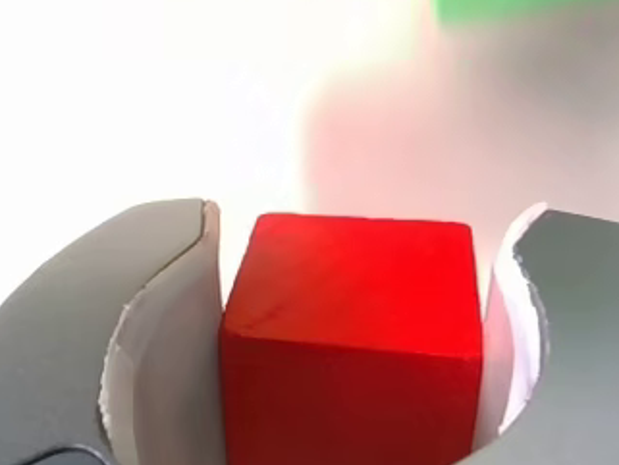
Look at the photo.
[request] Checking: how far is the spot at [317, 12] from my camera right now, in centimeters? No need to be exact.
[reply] I'd say 18 centimeters.
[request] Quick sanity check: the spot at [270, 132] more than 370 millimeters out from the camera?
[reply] nope
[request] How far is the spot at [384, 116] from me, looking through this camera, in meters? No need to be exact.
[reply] The camera is 0.19 meters from the spot at [384, 116].
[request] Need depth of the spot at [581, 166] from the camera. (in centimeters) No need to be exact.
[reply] It's 19 centimeters away.
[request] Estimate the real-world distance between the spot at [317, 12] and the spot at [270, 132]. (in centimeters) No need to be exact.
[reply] About 3 centimeters apart.
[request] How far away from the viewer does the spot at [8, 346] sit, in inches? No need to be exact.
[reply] The spot at [8, 346] sits about 3 inches away.
